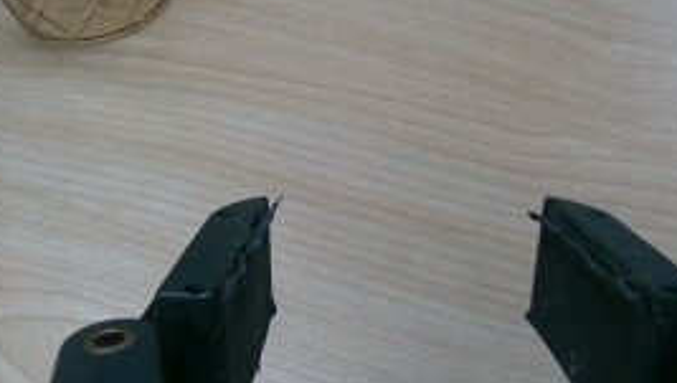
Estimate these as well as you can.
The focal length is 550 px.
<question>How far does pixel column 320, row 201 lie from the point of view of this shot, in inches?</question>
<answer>7.2 inches</answer>
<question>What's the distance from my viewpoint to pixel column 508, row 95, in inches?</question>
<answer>8.2 inches</answer>
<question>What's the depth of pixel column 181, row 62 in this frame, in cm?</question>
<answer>22.9 centimetres</answer>
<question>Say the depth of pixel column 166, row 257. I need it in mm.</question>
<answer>172 millimetres</answer>
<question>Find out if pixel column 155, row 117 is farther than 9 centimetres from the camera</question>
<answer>Yes</answer>
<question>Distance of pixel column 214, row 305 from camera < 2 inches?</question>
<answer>No</answer>
